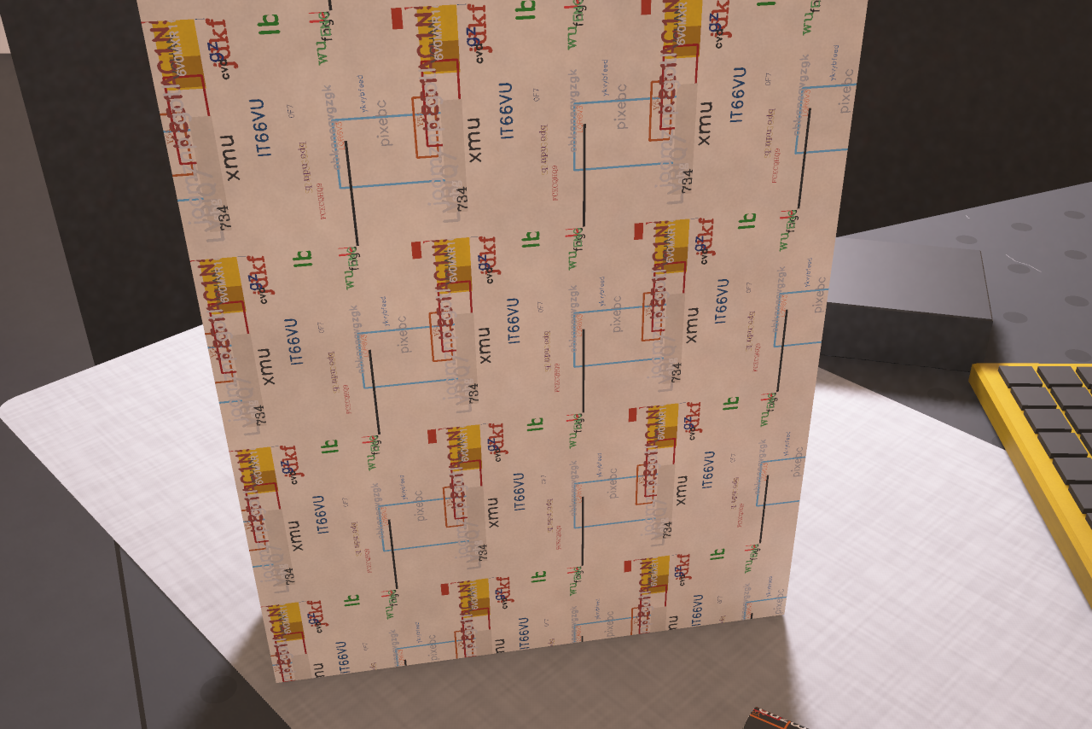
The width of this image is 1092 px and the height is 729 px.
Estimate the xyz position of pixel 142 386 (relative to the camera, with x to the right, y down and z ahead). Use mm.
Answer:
(-210, 11, 573)

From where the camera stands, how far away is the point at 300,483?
35.6 cm

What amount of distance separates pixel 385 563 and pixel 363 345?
0.087 m

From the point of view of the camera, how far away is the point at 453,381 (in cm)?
34.5

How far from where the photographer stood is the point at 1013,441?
0.502 metres

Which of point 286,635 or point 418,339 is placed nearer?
point 418,339

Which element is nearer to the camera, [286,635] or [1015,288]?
[286,635]

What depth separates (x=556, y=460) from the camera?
36.8cm

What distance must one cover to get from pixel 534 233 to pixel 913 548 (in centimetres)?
23.6

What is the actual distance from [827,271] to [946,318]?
0.242 meters

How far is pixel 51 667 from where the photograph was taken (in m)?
1.243

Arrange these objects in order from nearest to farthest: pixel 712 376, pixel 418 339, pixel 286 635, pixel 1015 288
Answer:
pixel 418 339, pixel 712 376, pixel 286 635, pixel 1015 288

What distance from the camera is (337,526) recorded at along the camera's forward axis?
36.7cm

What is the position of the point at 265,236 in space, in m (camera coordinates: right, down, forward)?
(-0.079, -0.036, 0.310)

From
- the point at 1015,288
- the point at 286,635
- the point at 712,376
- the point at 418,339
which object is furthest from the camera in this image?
the point at 1015,288

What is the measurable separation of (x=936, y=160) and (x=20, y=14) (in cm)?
86.6

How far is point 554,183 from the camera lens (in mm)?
316

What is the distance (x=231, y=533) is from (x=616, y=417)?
0.199 m

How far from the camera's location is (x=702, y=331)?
1.152 feet

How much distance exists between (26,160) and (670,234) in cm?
262.7

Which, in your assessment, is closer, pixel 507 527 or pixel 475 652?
pixel 507 527

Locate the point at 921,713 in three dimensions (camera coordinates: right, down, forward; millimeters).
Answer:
(131, 122, 385)

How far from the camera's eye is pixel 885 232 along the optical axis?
28.34 inches
